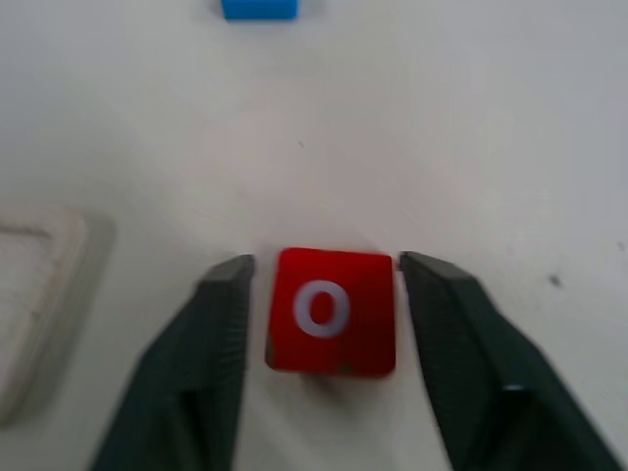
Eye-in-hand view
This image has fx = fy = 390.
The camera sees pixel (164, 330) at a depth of 2.8 inches.
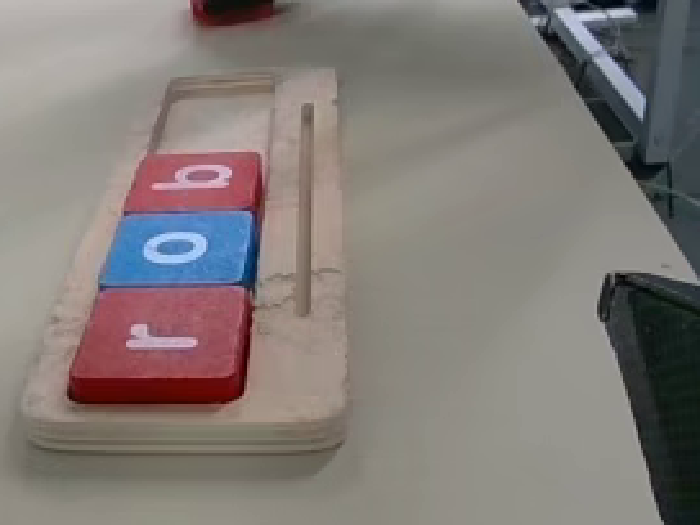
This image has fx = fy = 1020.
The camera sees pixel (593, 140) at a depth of 11.3 inches.
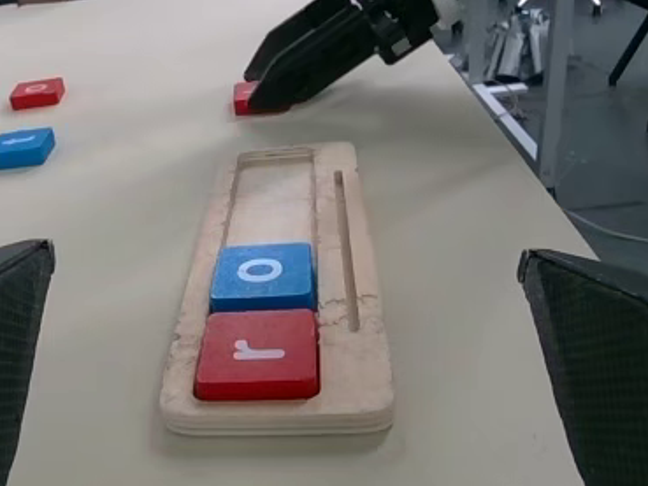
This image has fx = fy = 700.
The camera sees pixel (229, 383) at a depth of 7.0 inches.
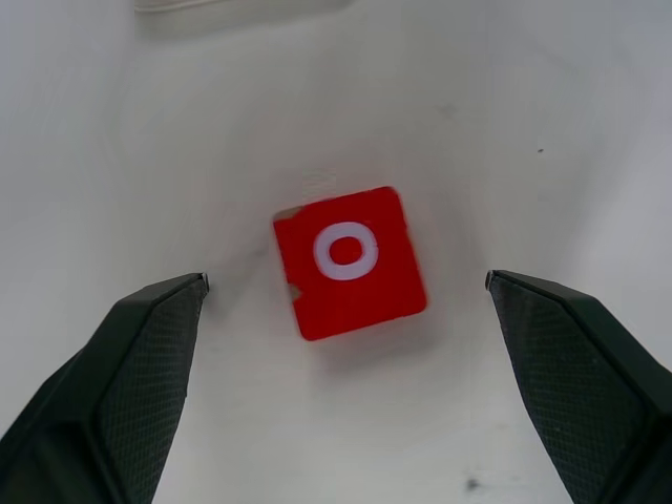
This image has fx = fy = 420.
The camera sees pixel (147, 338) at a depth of 2.7 inches.
